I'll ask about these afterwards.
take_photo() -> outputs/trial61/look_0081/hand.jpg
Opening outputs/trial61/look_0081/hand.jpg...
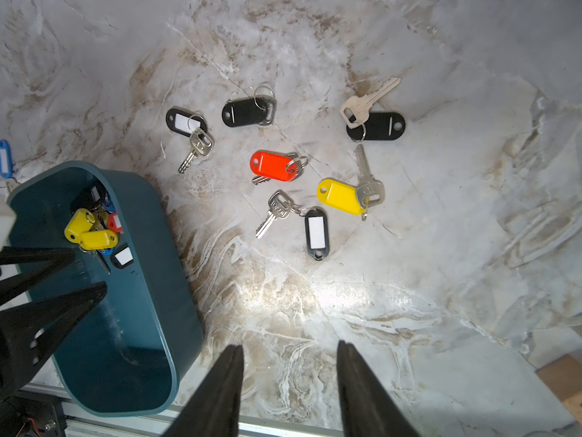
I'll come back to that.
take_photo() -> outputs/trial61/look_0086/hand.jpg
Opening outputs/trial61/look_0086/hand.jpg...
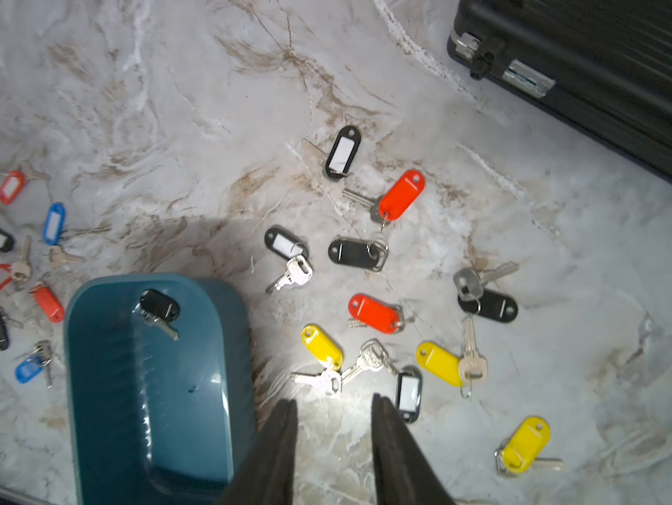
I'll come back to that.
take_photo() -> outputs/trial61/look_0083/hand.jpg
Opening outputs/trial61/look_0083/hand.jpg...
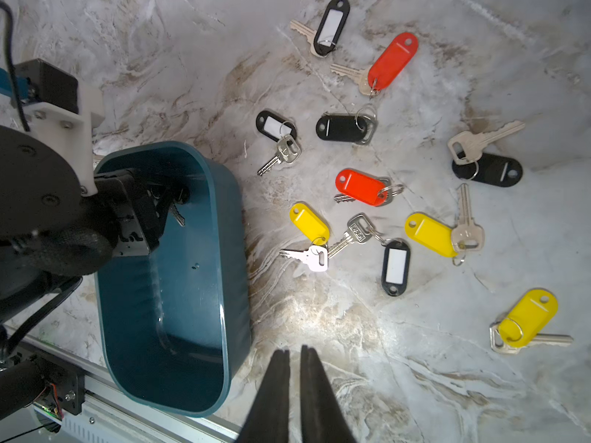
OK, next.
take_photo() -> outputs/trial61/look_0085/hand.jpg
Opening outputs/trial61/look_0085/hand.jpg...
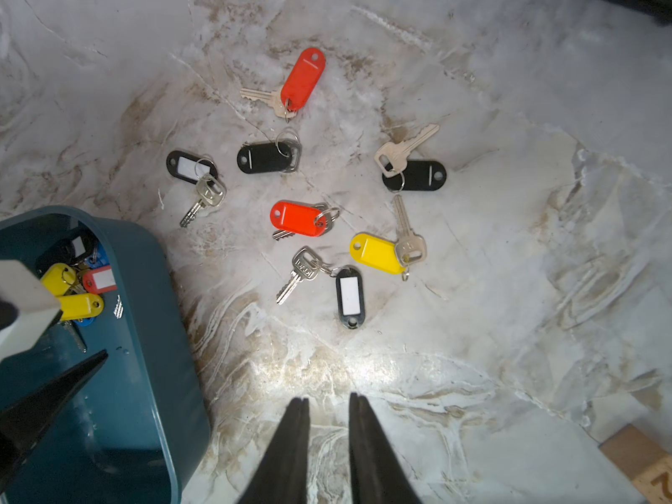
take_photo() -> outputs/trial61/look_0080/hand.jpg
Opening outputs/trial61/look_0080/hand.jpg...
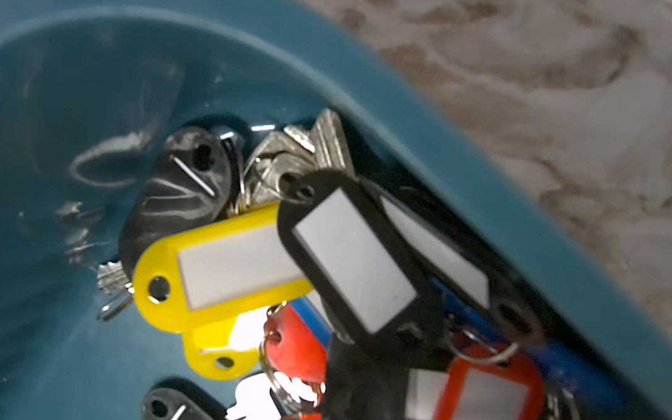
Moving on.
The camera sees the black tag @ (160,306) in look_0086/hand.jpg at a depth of 30.8 centimeters.
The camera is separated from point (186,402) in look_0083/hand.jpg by 25.0 centimeters.
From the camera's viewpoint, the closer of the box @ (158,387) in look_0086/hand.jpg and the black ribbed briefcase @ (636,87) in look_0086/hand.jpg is the black ribbed briefcase.
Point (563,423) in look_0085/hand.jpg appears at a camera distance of 22.7 centimeters.
